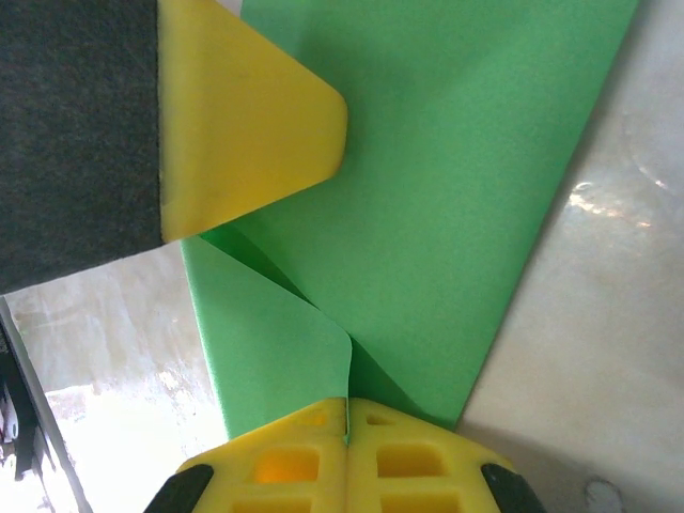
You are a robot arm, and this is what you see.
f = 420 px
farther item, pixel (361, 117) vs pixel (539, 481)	Pixel (361, 117).
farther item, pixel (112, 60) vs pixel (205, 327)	Pixel (205, 327).
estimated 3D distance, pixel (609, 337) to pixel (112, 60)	79 mm.
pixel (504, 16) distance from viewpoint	70 mm.
